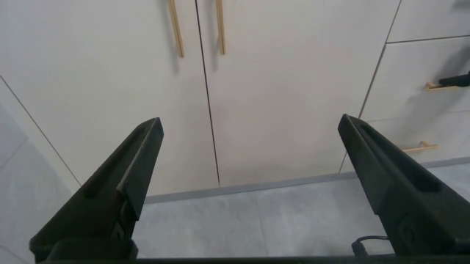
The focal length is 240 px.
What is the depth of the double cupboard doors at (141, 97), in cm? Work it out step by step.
True size ~ 77.2 cm
Edges: (17, 97), (364, 97)
Apparent size = 364 - 17 = 347 px
Distance = focal length * true size / apparent size = 240 * 77.2 / 347 = 53.4 cm
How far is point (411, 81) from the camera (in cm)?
60.4
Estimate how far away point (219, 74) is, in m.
0.52
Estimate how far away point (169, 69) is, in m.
0.49
